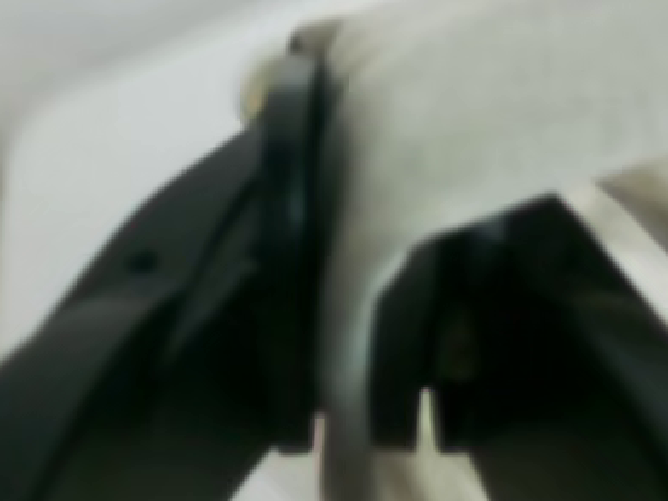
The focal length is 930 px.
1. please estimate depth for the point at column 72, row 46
703 mm
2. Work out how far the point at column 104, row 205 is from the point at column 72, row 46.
129 mm
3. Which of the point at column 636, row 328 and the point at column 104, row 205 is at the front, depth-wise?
the point at column 636, row 328
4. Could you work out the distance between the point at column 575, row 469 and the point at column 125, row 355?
39 mm
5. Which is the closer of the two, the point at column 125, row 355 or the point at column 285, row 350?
the point at column 125, row 355
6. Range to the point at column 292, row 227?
92 mm
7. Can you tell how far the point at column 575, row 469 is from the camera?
80 mm
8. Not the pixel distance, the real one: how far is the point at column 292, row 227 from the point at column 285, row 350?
13 mm
